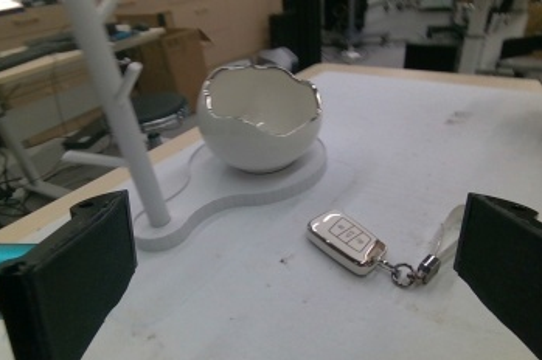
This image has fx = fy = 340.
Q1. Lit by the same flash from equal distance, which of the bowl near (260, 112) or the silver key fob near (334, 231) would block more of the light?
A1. the bowl

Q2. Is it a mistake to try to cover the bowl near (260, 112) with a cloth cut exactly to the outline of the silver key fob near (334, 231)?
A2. yes

